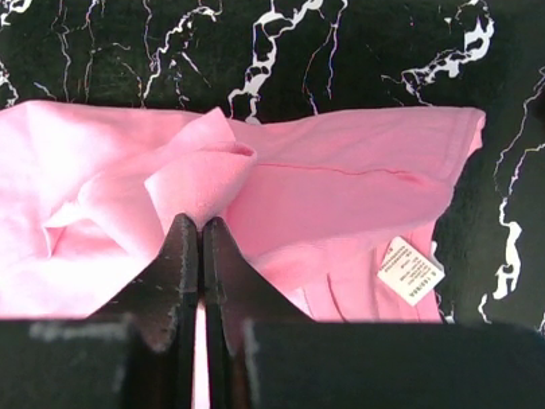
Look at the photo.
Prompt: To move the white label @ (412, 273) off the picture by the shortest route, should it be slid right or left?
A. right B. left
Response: A

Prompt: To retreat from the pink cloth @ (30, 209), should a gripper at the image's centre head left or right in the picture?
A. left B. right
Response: B

